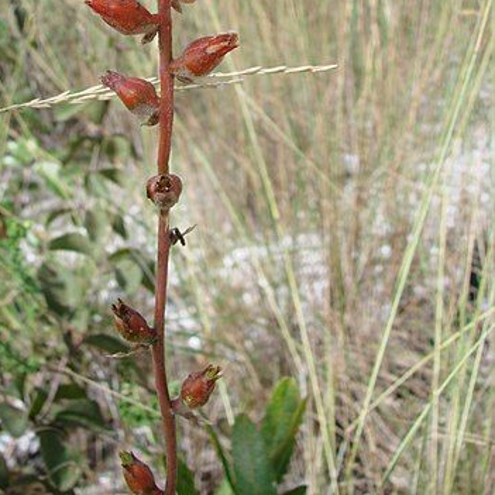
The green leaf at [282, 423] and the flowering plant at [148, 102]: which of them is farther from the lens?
The green leaf is further away.
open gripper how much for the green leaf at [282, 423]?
I'd put it at 1.3 cm.
